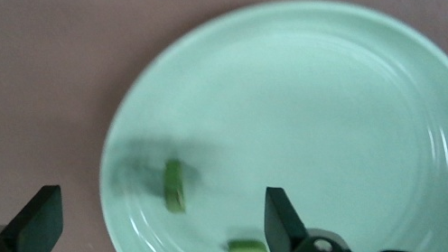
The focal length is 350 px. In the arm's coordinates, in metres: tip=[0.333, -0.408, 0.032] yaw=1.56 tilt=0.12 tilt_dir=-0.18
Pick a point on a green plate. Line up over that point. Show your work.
Green plate: pixel (322, 100)
Where the gripper would land: (167, 175)
Gap right in the picture: about 0.085 m
Gap up in the picture: about 0.041 m
Picture right, in the arm's axes = (cos(yaw), sin(yaw)) = (cos(1.56), sin(1.56)) = (0.011, 1.000)
Picture up, in the arm's axes = (-sin(yaw), cos(yaw)) = (-1.000, 0.011)
Move = gap right * picture right + gap up * picture up = 0.085 * (0.011, 1.000) + 0.041 * (-1.000, 0.011) = (-0.040, 0.085) m
Target = tip + move = (0.333, -0.408) + (-0.040, 0.085) = (0.293, -0.323) m
Distance to move = sqrt((-0.040)^2 + 0.085^2) = 0.094 m
Already lined up (within 0.02 m)? 0.094 >= 0.02, so no
